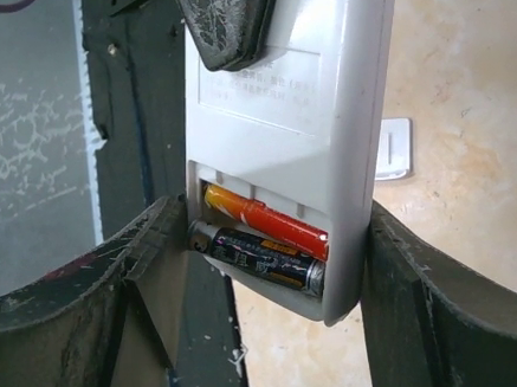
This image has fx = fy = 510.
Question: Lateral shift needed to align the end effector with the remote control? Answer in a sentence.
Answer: That's 10 millimetres right.

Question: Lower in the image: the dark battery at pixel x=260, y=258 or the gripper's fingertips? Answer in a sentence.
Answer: In the image, the dark battery at pixel x=260, y=258 appears lower than the gripper's fingertips.

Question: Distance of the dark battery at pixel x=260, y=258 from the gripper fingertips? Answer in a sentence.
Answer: Distance is 21 millimetres.

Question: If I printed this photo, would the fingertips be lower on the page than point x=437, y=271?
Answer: No.

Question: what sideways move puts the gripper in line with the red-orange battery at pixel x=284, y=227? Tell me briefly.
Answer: Maybe 4 millimetres right.

